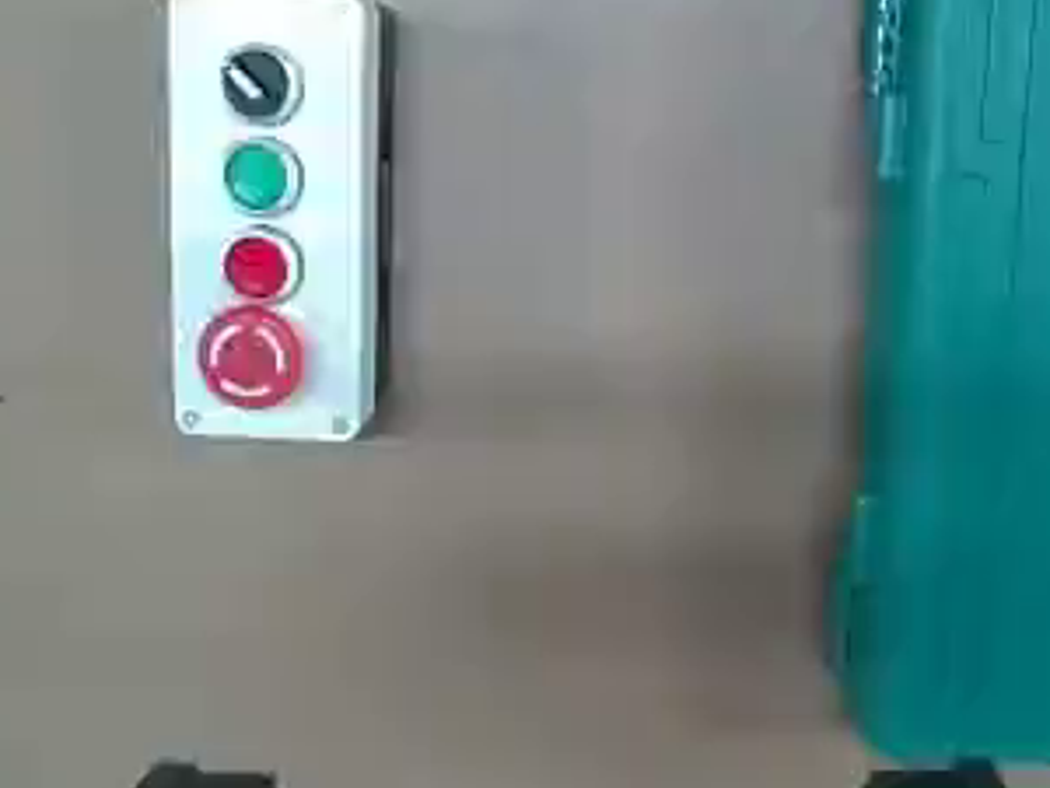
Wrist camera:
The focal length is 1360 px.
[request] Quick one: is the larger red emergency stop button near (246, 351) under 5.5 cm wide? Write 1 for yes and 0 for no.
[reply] 1
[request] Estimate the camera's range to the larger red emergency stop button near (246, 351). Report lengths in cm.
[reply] Approximately 49.8 cm
